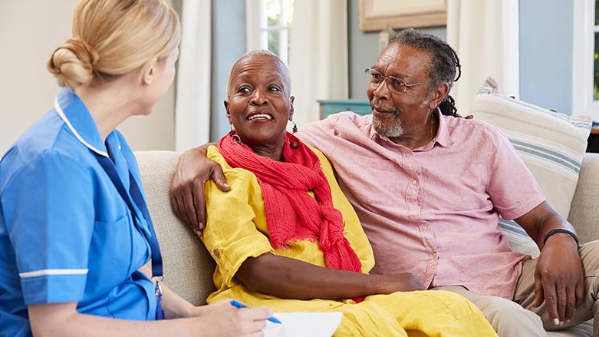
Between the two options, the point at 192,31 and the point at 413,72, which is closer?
the point at 413,72

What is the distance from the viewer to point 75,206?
1128mm

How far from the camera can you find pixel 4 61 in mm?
5546

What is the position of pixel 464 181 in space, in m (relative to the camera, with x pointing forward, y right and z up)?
(2.18, 0.49, -0.04)

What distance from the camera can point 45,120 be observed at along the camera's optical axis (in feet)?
3.96

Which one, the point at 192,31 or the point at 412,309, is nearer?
the point at 412,309

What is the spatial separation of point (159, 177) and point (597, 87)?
253cm

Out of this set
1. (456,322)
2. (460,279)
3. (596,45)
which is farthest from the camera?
(596,45)

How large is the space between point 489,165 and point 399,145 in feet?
0.91

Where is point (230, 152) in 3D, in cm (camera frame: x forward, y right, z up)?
(192, -18, 4)

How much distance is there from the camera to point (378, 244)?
212 cm

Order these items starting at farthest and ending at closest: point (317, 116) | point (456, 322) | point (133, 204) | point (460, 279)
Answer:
point (317, 116), point (460, 279), point (456, 322), point (133, 204)

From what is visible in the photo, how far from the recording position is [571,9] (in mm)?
3516

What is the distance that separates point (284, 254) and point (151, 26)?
0.77m

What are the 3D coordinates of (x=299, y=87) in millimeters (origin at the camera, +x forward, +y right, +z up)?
(4582, 0, 507)

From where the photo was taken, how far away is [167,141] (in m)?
5.57

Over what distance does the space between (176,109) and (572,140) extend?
11.2ft

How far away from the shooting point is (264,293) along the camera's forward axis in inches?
69.4

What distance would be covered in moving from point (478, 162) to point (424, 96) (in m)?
0.26

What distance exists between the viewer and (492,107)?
8.11 ft

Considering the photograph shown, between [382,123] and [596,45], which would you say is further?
[596,45]

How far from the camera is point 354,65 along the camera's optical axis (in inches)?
176

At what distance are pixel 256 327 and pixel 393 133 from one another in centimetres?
108
